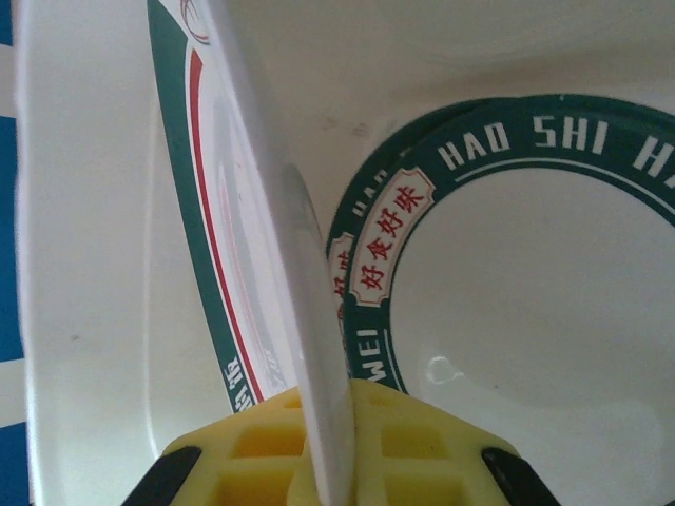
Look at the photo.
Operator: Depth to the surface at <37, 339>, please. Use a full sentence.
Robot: From the lens, the surface at <37, 339> is about 181 mm away.
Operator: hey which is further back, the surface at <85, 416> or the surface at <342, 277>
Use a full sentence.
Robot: Given the surface at <85, 416> and the surface at <342, 277>, the farther one from the lens is the surface at <342, 277>.
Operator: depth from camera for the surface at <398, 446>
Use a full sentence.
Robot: The estimated depth of the surface at <398, 446> from the camera is 73 mm.
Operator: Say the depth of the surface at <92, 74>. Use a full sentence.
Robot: The z-distance from the camera to the surface at <92, 74> is 168 mm.
